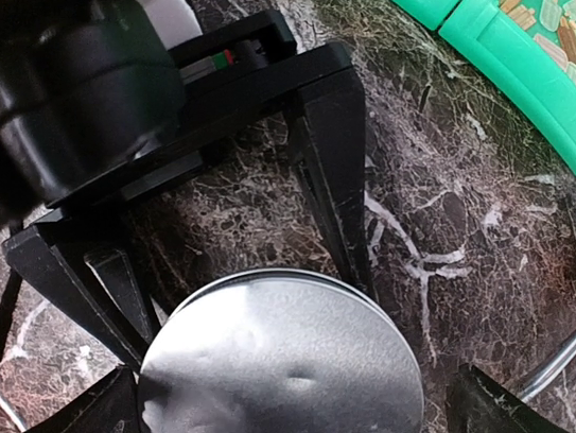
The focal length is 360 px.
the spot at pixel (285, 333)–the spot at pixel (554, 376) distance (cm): 15.2
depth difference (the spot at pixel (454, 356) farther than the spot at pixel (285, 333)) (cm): 6.8
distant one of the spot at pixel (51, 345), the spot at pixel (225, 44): spot at pixel (51, 345)
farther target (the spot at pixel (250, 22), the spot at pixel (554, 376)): spot at pixel (554, 376)
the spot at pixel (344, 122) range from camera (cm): 9.8
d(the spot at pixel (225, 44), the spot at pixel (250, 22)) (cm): 1.0
